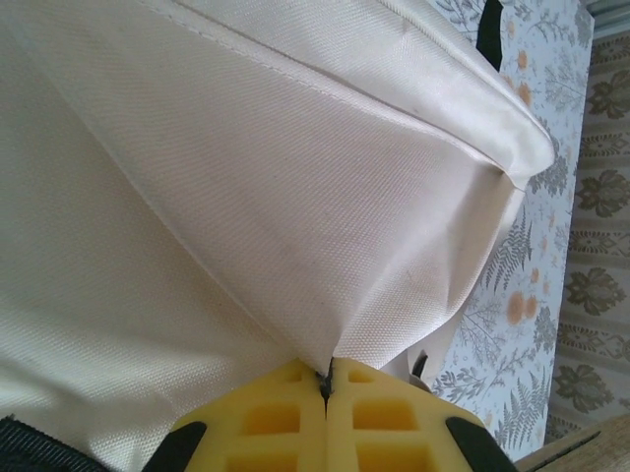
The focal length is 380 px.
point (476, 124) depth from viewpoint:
305 millimetres.
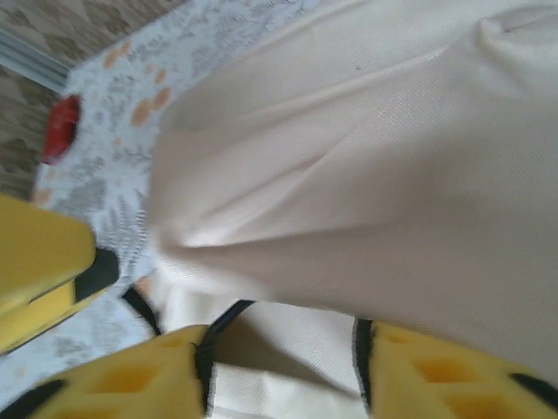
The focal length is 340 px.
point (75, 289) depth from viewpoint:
151 millimetres.
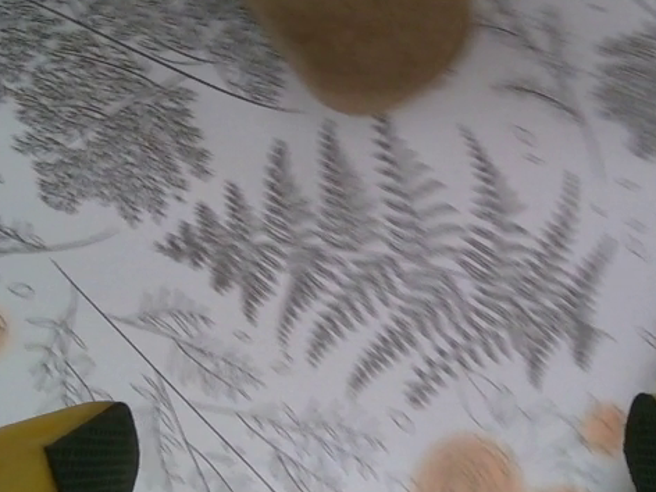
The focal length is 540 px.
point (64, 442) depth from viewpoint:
80 millimetres.
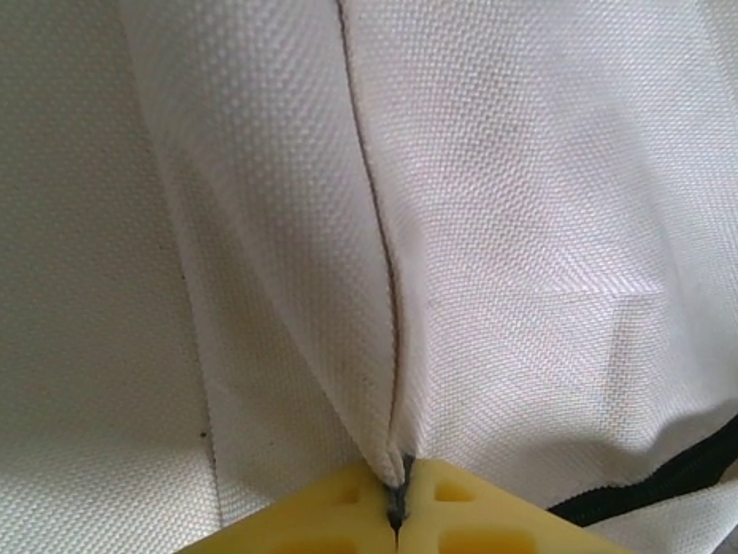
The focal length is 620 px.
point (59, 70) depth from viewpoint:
80 millimetres.
